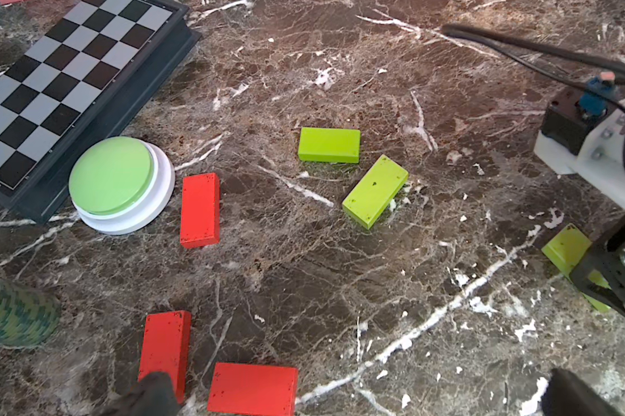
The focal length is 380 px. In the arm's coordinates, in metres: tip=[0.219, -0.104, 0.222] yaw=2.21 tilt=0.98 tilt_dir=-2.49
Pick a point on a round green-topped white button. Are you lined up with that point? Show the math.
Round green-topped white button: pixel (114, 168)
Going straight down, the gripper lands at: (363, 398)
Offset right in the image ≈ -0.219 m
Offset up in the image ≈ 0.168 m
Image right, in the arm's axes = (cos(yaw), sin(yaw)) = (cos(2.21), sin(2.21)) = (-0.597, 0.803)
Image up, in the arm's axes = (-sin(yaw), cos(yaw)) = (-0.803, -0.597)
Move = offset right · image right + offset up · image up = -0.219 · (-0.597, 0.803) + 0.168 · (-0.803, -0.597) = (-0.004, -0.276) m
Goal = tip + move = (0.219, -0.104) + (-0.004, -0.276) = (0.215, -0.380) m
Length of the move = √((-0.004)² + (-0.276)²) = 0.276 m
Lined up (within 0.02 m)? 0.276 ≥ 0.02, so no
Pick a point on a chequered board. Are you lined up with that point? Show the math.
Chequered board: pixel (27, 109)
Going straight down, the gripper lands at: (363, 398)
Offset right in the image ≈ -0.319 m
Offset up in the image ≈ 0.227 m
Image right, in the arm's axes = (cos(yaw), sin(yaw)) = (cos(2.21), sin(2.21)) = (-0.597, 0.803)
Image up, in the arm's axes = (-sin(yaw), cos(yaw)) = (-0.803, -0.597)
Move = offset right · image right + offset up · image up = -0.319 · (-0.597, 0.803) + 0.227 · (-0.803, -0.597) = (0.008, -0.392) m
Goal = tip + move = (0.219, -0.104) + (0.008, -0.392) = (0.227, -0.496) m
Length of the move = √(0.008² + (-0.392)²) = 0.392 m
Lined up (within 0.02 m)? 0.392 ≥ 0.02, so no
